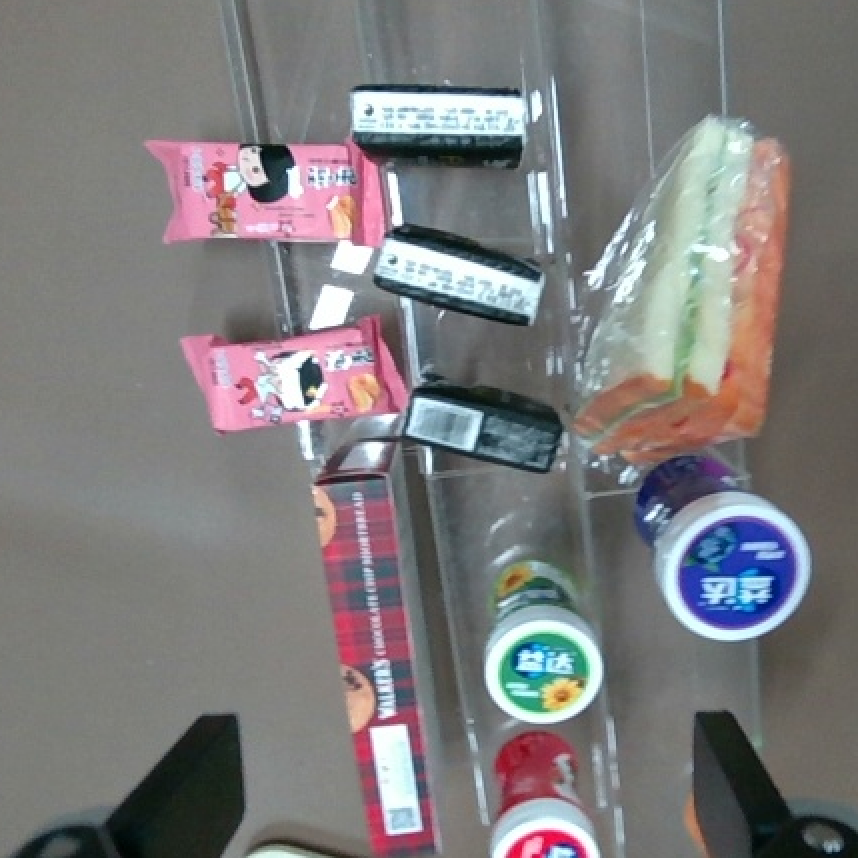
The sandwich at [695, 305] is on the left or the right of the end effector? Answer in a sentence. With respect to the fingers, the sandwich at [695, 305] is located on the right.
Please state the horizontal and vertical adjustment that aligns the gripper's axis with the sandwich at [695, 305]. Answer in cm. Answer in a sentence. Aligning the claw with the sandwich at [695, 305] in the gripper frame takes 6.6cm right and 9.0cm up.
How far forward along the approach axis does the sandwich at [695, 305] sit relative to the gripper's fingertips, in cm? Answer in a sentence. The approach-axis offset between the TCP and the sandwich at [695, 305] is 11.4cm.
